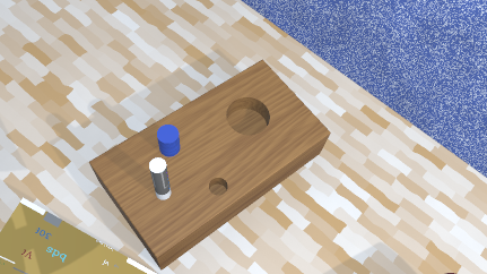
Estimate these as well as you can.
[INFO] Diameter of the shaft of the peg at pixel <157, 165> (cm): 0.9
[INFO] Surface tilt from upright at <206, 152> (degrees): 90
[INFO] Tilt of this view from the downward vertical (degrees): 28
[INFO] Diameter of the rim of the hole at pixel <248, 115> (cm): 3.1
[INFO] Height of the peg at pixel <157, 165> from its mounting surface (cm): 4.3
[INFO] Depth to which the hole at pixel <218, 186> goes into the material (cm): 1.2
